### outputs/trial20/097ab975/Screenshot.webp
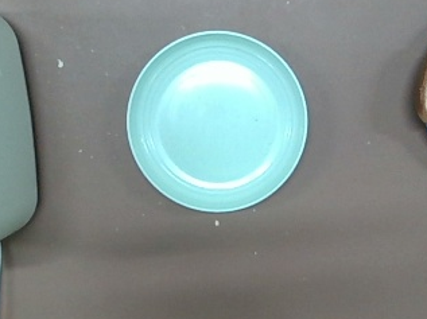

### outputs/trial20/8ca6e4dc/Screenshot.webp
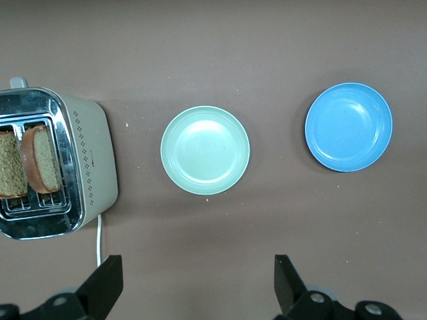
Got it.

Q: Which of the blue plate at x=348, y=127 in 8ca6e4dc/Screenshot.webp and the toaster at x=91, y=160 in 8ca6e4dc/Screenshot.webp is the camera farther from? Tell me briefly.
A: I'd go with the blue plate.
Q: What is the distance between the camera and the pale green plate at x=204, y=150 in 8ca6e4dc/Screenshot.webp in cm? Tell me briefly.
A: Maybe 58.8 centimetres.
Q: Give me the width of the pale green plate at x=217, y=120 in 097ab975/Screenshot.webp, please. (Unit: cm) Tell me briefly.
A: My estimate is 19.8 centimetres.
